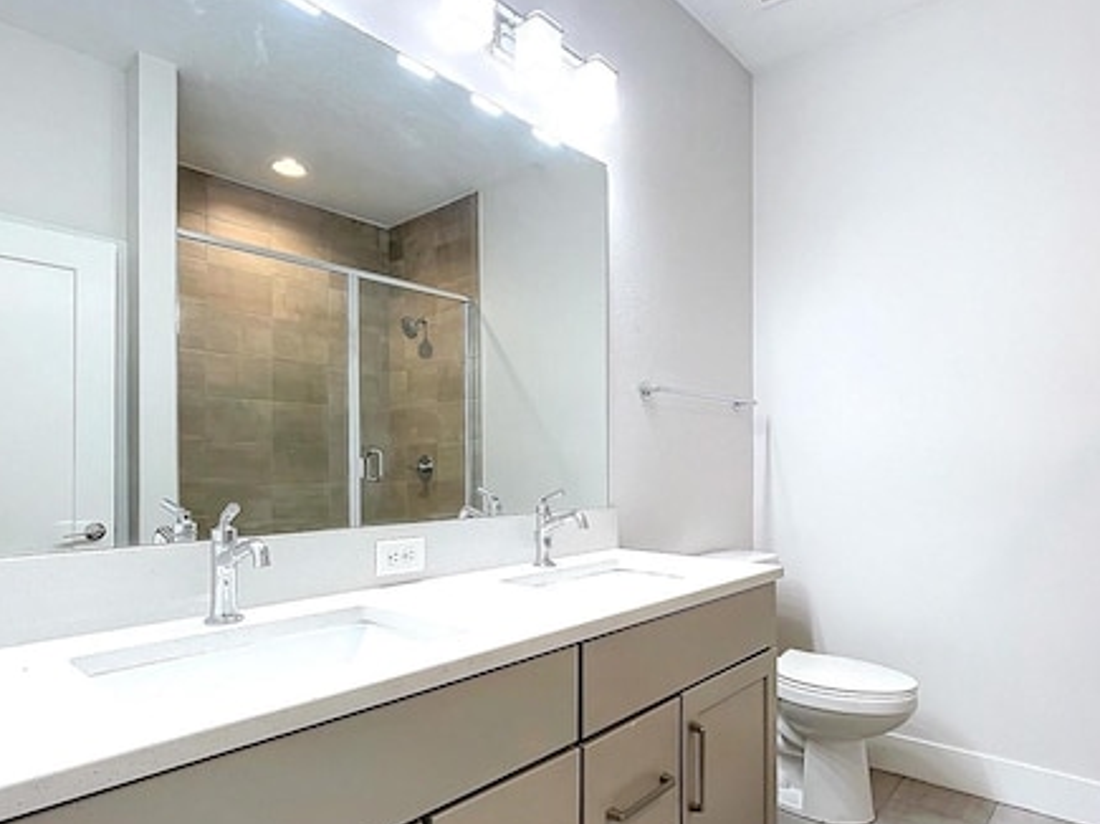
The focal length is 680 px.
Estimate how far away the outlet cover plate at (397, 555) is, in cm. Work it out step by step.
Opposite edges: (375, 557), (426, 557)
Real span ~ 10.8 cm
Span in pixels = 426 - 375 = 51 px
Distance = focal length * real span / span in pixels = 680 * 10.8 / 51 = 144.0 cm
